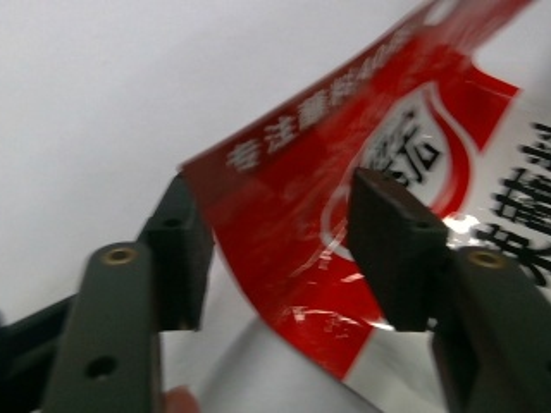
### Using depth, how far is point (86,66) from point (16,295) in inches? Digits only.
4.6

### How far is point (217,67) from me, looking through this camera in inches? Digits only.
7.2

### Depth order question: does point (16,295) come after point (114,172) going away from the camera?
no

### At what distance from the camera does point (52,54) appear in inches? Digits only.
7.4

### By what amount is point (86,66) deeper than point (40,339) in inches? Digits only.
4.6

### How far does point (16,389) lie from the point of view of this shot in inches? Digits only.
2.3

### Please estimate how far point (52,54) lies from point (16,389). Give it in inches. Digits only.
7.2

